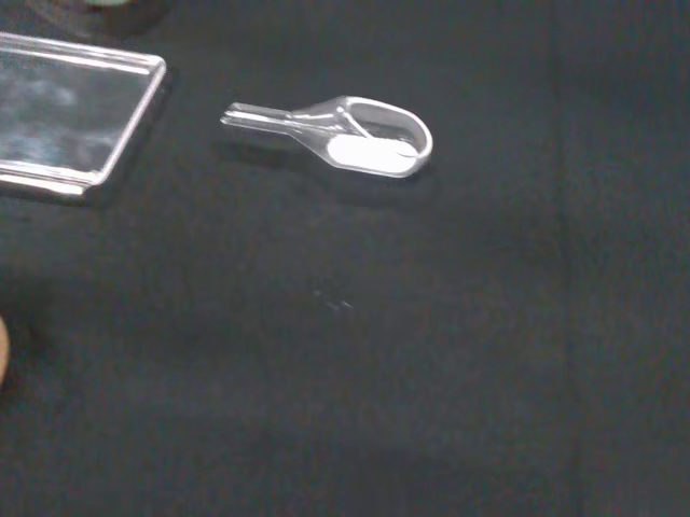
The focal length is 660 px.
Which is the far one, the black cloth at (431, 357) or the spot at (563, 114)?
The spot at (563, 114) is more distant.
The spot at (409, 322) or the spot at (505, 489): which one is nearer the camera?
Looks like the spot at (505, 489).
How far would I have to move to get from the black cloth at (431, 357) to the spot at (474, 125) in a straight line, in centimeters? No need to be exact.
About 14 cm apart.
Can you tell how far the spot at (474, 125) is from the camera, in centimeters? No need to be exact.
I'd estimate 36 cm.
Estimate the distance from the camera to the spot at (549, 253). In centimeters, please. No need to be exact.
Close to 31 cm.
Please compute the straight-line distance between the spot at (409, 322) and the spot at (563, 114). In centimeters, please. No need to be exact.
About 16 cm, straight-line.
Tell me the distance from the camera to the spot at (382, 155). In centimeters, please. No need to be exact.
The camera is 33 cm from the spot at (382, 155).
